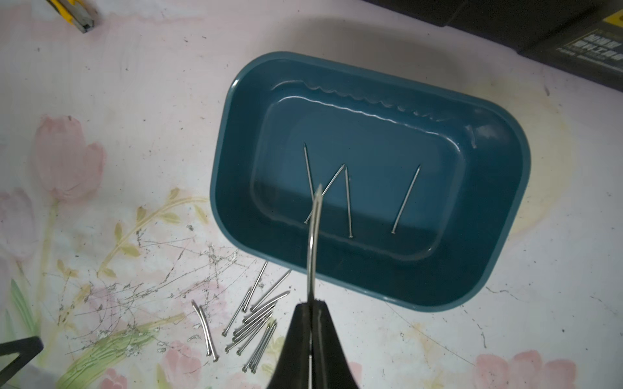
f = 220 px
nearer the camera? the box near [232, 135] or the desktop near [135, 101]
the box
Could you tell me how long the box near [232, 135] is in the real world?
244 mm
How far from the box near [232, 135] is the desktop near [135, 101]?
168 mm
